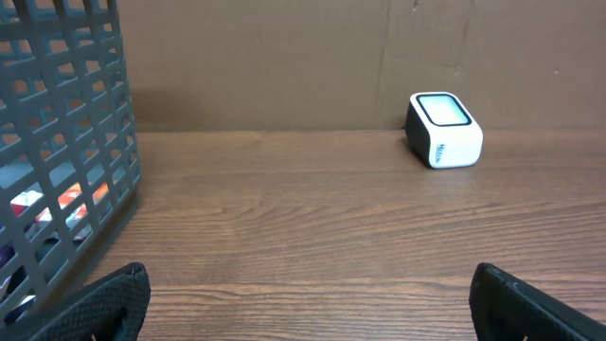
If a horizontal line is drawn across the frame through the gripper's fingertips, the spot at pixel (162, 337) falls below it.
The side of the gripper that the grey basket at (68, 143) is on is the left.
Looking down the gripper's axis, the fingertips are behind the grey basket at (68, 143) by 0.15 m.
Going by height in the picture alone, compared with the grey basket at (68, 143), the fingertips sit lower.
